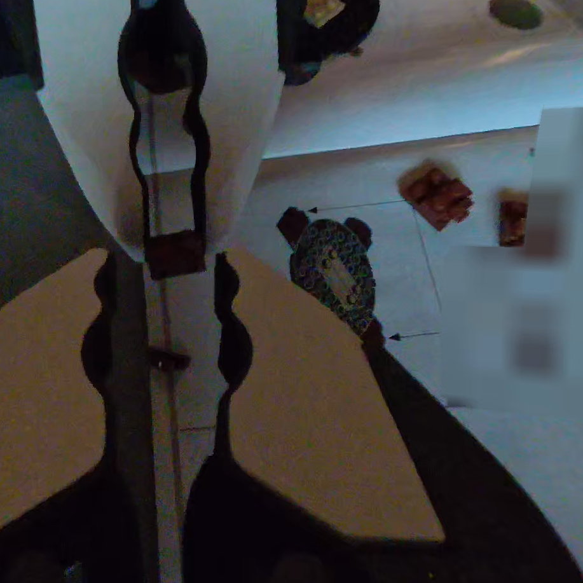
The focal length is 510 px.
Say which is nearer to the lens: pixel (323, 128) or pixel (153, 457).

pixel (153, 457)

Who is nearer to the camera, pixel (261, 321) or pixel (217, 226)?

pixel (261, 321)

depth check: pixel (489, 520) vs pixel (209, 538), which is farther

pixel (209, 538)

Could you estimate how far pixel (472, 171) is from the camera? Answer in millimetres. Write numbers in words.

two hundred nine millimetres

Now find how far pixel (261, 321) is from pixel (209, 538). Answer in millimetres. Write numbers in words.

eighty-three millimetres

